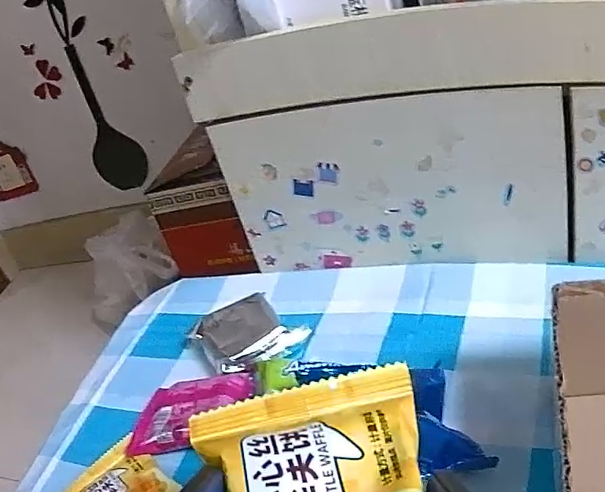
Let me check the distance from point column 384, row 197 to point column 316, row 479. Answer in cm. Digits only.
32.5
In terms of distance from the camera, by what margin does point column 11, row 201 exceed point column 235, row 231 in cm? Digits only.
51.9
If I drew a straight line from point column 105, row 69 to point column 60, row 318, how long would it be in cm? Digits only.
48.8
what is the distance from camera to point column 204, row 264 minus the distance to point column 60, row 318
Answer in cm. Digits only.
-34.2
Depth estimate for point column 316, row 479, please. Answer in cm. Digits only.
12.8
